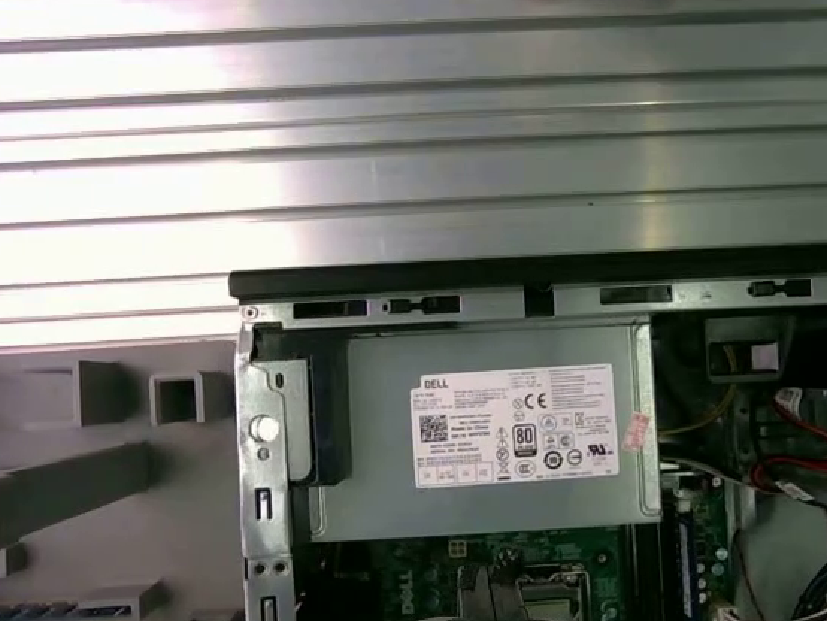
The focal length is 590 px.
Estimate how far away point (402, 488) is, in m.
0.22
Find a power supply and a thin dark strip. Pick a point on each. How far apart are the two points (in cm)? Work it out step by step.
Power supply: pixel (490, 442), depth ≈ 22.3 cm
Thin dark strip: pixel (42, 608), depth ≈ 35.4 cm
Offset across the image ≈ 28.9 cm
Depth offset = 35.4 - 22.3 = 13.1 cm
Straight-line distance = √(offset across the image² + depth offset²) = √(28.9² + 13.1²) = 31.7 cm
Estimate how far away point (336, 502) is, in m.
0.22
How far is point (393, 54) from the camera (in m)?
0.39
